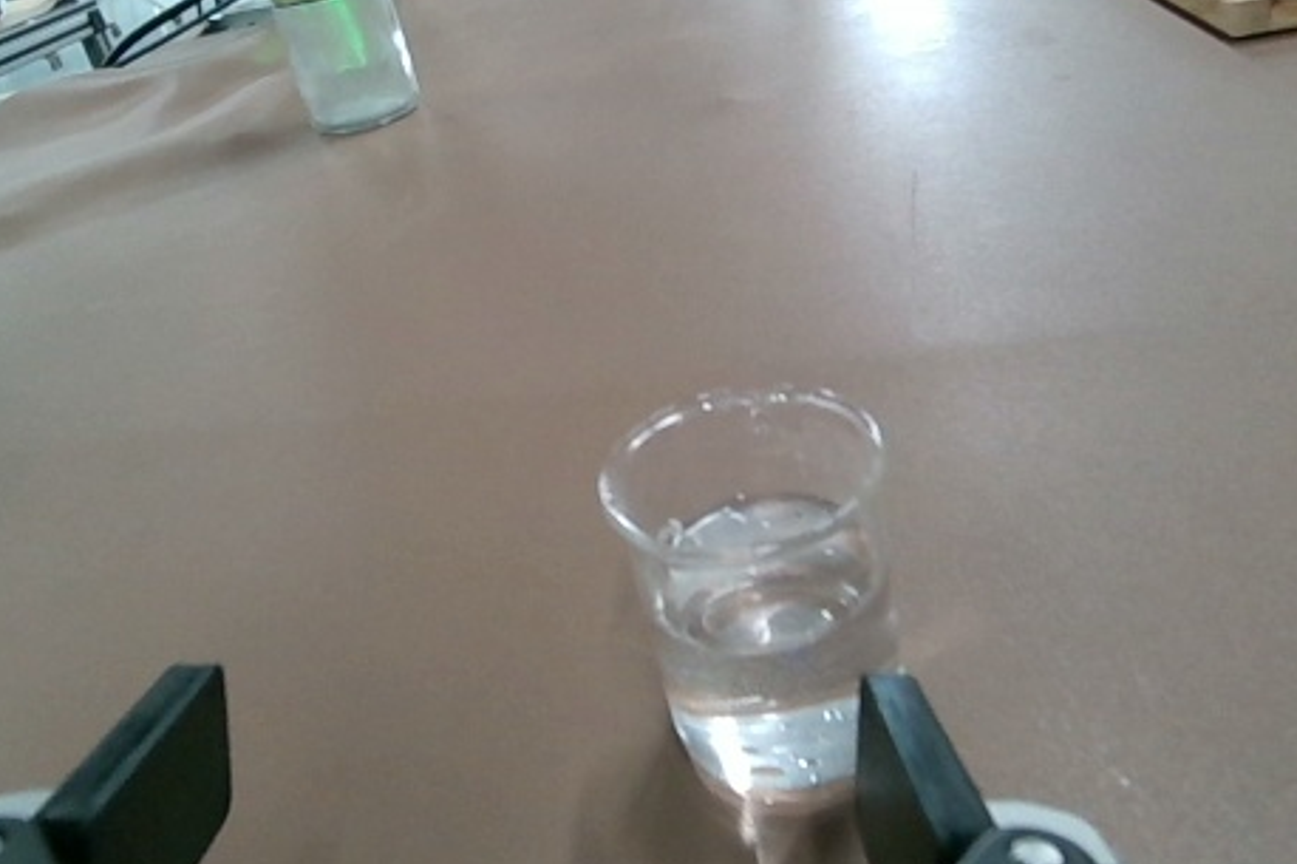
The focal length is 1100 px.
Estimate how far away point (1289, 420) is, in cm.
25.4
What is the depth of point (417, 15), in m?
1.00
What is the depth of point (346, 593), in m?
0.27
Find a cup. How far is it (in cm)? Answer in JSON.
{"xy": [740, 491], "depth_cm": 26.4}
